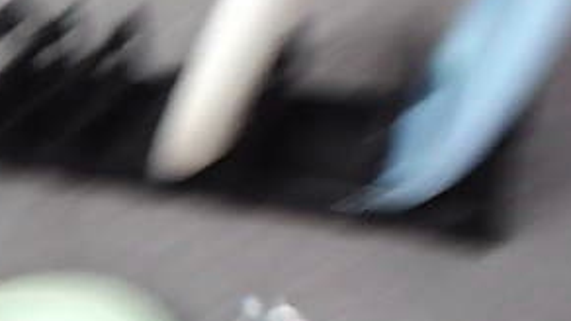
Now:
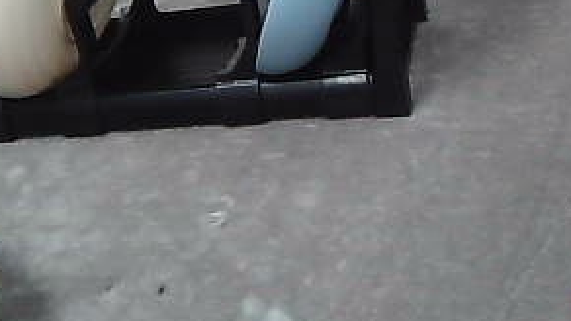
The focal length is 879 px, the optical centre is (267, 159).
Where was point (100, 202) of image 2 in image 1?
[254, 283]
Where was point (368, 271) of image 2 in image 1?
out of view
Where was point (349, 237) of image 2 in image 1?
out of view
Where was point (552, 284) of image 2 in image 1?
out of view
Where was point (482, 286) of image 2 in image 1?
out of view
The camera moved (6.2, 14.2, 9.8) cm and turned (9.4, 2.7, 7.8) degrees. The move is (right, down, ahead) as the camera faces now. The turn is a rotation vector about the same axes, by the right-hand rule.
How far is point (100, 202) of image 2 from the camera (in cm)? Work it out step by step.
In image 1: (254, 283)
Lens distortion: small
Without the rotation = (254, 283) rotated by (-9.4, -2.7, -7.8) degrees = (239, 438)
Parallax in y = 438 - 202 = 236 px
Pixels from centre = 438 - 159 = 279 px
Depth = (focal length × move down - pixels from centre × move ahead) / parallax = (879 × 14.2 - 279 × 9.8) / 236 = (12481.8 - 2734.2) / 236 = 9747.6 / 236 = 41.3 cm
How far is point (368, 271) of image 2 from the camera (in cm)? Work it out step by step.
In image 1: out of view, so can't triangulate
Depth ≈ 33.3 cm
